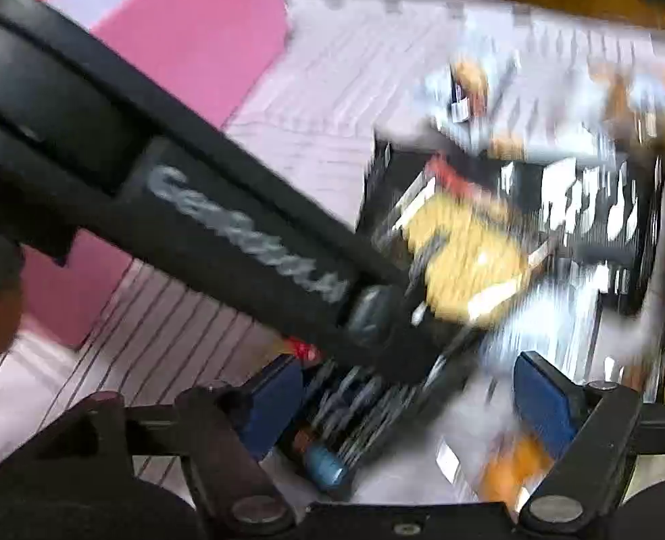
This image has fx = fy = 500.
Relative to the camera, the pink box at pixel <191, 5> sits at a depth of 24.8 cm.
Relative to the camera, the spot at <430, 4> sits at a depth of 37.9 cm.
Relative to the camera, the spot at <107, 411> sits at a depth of 8.3 cm.
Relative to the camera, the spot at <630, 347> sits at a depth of 16.6 cm.
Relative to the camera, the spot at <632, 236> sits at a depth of 17.0 cm.
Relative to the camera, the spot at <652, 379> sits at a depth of 15.4 cm.
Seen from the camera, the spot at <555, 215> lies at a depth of 18.3 cm.
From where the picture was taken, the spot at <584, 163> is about 18.9 cm away.
